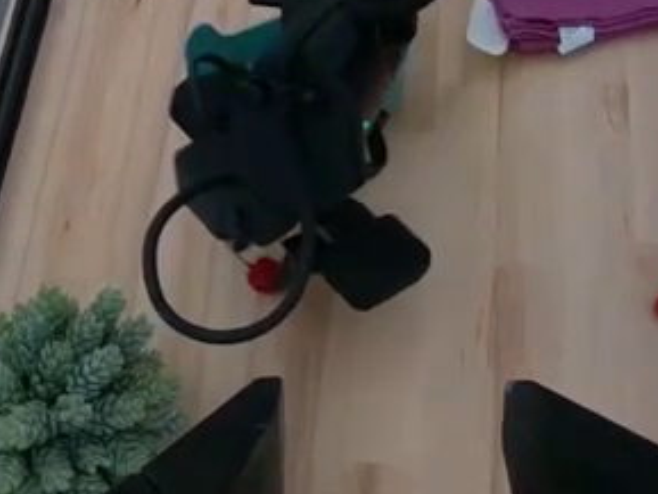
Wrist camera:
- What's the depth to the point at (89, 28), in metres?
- 0.634m.
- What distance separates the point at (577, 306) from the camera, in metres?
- 0.484m.
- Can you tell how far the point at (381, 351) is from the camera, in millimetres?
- 489mm.
